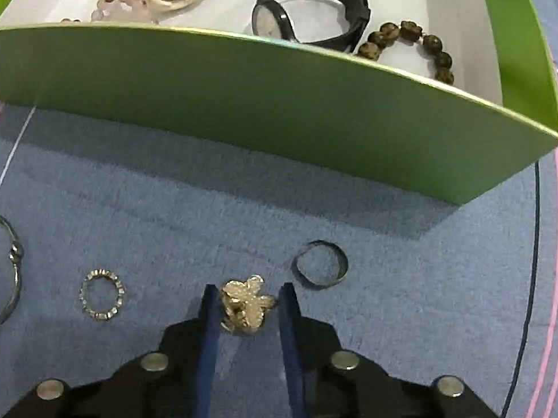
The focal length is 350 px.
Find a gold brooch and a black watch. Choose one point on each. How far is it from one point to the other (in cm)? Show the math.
Gold brooch: pixel (244, 306), depth ≈ 12.8 cm
Black watch: pixel (270, 19), depth ≈ 13.8 cm
Difference across the image ≈ 12.1 cm
Depth difference = 13.8 − 12.8 = 1.0 cm
Total distance = √(difference across the image² + depth difference²) = √(12.1² + 1.0²) = 12.1 cm
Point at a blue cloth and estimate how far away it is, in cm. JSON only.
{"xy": [178, 214], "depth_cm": 14.9}
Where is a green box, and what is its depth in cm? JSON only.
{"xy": [305, 103], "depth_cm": 10.9}
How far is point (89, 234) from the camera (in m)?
0.149
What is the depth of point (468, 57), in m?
0.149
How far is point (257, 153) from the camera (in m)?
0.155
